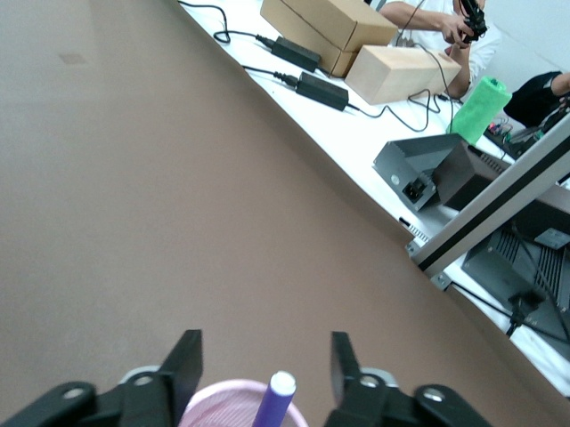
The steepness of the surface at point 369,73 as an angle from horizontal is 90°.
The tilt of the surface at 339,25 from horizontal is 90°.
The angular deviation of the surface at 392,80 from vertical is 2°.
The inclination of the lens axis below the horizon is 43°.
